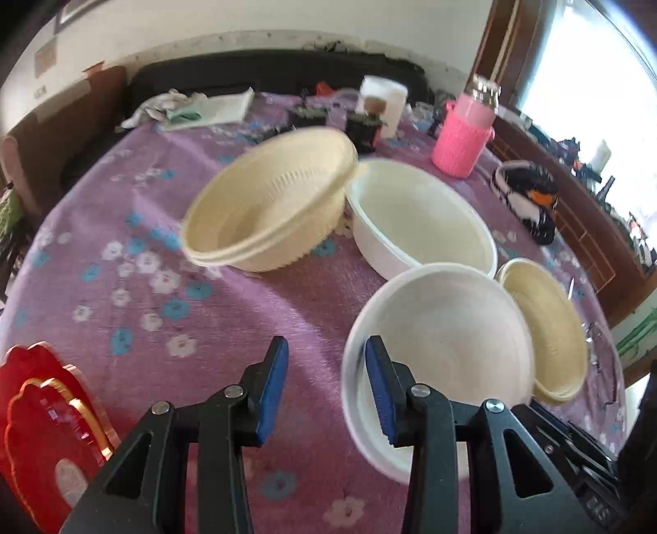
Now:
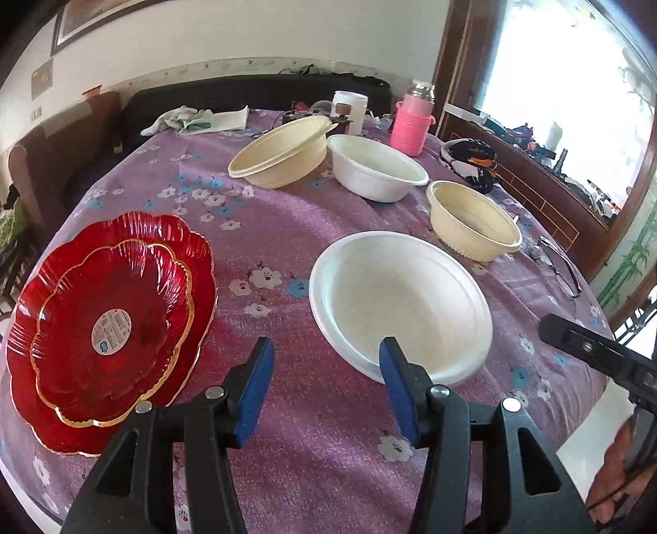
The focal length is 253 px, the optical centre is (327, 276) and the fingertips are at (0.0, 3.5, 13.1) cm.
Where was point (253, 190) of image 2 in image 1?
[220, 268]
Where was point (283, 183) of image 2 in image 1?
[269, 267]
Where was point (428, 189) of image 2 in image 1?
[499, 278]
